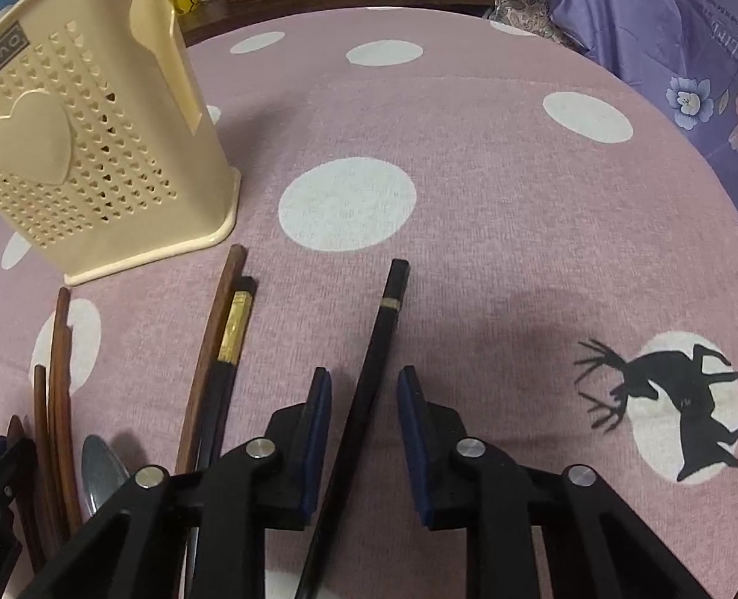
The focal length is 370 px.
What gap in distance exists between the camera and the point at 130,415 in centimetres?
13.5

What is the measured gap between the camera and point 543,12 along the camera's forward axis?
444mm

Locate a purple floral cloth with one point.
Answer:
[725,75]

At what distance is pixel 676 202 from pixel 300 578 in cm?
26.1

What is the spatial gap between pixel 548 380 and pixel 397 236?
90 mm

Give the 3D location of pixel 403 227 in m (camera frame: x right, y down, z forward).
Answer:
(0.016, -0.033, 0.169)

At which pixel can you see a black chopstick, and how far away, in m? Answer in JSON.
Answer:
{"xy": [376, 352], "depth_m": 0.136}

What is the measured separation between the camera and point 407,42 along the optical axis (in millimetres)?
293

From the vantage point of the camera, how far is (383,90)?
0.242 m

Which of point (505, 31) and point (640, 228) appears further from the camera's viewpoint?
point (505, 31)

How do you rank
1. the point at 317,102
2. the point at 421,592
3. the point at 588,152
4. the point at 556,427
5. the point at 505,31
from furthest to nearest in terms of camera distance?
the point at 505,31 → the point at 317,102 → the point at 588,152 → the point at 556,427 → the point at 421,592

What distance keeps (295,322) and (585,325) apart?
0.392 feet

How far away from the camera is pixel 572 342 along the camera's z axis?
129 mm

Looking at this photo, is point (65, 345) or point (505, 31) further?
point (505, 31)

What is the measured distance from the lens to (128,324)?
161mm

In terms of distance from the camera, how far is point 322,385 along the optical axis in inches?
4.05

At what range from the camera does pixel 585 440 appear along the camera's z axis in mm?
109

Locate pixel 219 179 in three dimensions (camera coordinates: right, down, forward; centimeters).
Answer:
(-7.8, -6.2, 17.5)

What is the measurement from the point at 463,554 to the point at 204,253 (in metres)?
0.177
